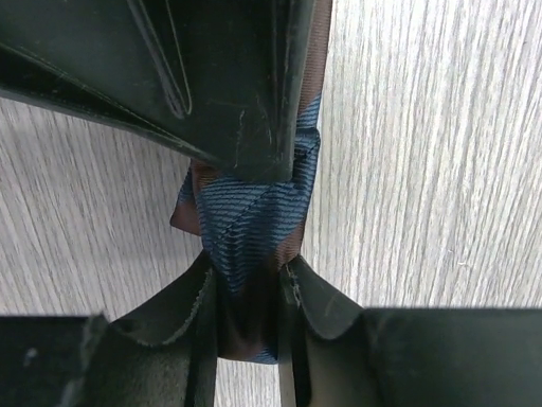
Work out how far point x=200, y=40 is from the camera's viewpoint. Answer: Approximately 70 millimetres.
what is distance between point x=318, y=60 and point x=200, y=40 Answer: roughly 45 millimetres
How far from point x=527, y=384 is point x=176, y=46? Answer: ~67 millimetres
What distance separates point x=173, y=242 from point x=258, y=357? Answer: Somewhere around 52 millimetres.
